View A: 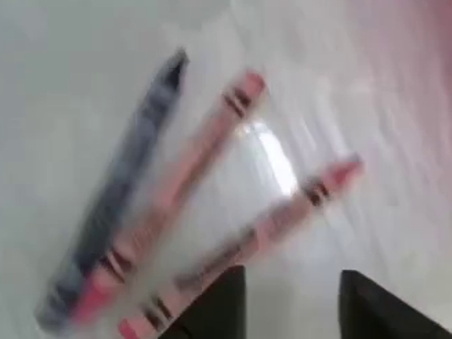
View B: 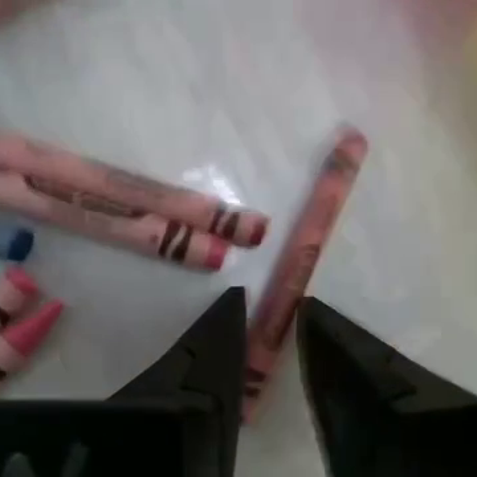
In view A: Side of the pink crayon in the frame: left.
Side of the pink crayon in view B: left.
